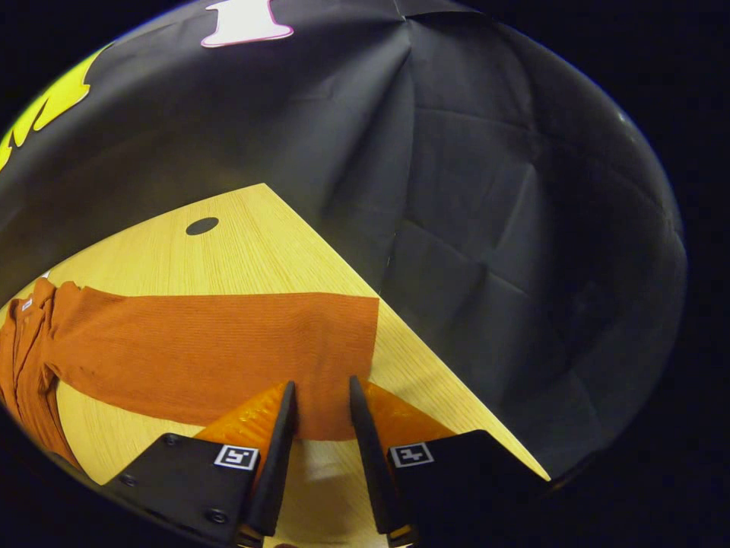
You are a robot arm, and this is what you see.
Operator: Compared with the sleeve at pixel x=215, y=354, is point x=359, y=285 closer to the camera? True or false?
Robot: False
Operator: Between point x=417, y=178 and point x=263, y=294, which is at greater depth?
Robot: point x=417, y=178
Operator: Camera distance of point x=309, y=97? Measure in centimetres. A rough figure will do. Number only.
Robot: 36
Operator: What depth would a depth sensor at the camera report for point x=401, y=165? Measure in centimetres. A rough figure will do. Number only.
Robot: 57
